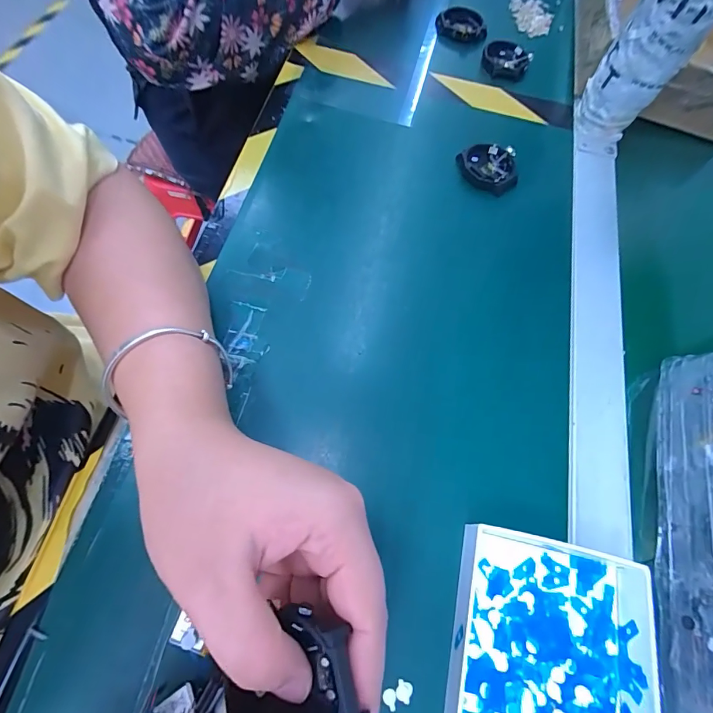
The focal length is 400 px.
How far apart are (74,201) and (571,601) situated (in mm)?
360

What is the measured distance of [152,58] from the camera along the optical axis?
0.365m

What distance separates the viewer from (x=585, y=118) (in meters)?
0.392

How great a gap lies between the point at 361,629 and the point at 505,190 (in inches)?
14.23

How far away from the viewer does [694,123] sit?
41.3 cm

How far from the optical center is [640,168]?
0.472m

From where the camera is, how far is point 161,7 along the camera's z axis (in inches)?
13.35

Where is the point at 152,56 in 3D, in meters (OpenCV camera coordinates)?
(-0.188, -0.275, 0.363)

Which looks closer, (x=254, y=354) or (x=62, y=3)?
(x=254, y=354)

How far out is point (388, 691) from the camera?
0.697 ft

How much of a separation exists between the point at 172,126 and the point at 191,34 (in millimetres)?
268

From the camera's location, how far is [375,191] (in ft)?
1.145

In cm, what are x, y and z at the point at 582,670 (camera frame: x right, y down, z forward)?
(12.6, 17.4, 21.9)

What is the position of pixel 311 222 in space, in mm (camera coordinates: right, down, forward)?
(-38, -113, 333)

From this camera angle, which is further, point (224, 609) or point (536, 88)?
point (536, 88)

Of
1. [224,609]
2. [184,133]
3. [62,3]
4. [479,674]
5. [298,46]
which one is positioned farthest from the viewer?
[62,3]

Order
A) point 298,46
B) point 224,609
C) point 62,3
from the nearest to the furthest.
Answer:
1. point 224,609
2. point 298,46
3. point 62,3

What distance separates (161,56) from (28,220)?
260 millimetres

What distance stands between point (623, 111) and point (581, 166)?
0.179 ft

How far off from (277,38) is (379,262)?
28.0 centimetres

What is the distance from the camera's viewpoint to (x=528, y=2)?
1.631 feet

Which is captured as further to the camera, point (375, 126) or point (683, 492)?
point (375, 126)

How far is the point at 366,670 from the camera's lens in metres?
0.133
